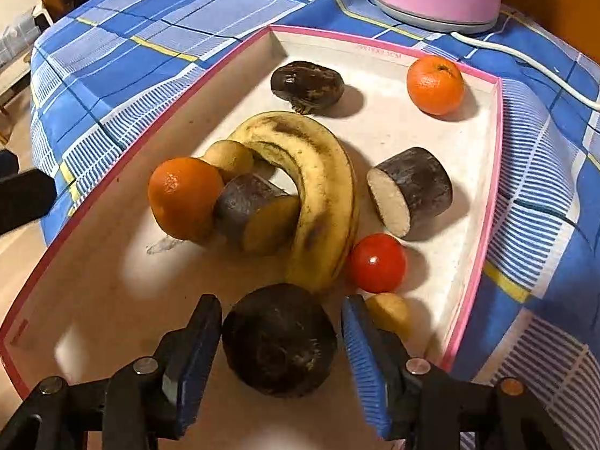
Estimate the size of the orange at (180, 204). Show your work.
Physical size ≈ 3.9 cm
Edge pixels: (172, 236), (192, 158)
Apparent size = sqrt((192 - 172)^2 + (236 - 158)^2) = 81 px
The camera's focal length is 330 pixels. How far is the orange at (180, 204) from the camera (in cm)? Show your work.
Distance = focal length * physical size / apparent size = 330 * 3.9 / 81 = 15.9 cm
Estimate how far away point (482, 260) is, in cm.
11.5
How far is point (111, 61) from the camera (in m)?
0.325
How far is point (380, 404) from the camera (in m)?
0.068
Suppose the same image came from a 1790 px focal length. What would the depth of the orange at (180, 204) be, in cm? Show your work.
Distance = focal length * physical size / apparent size = 1790 * 3.9 / 81 = 86.2 cm
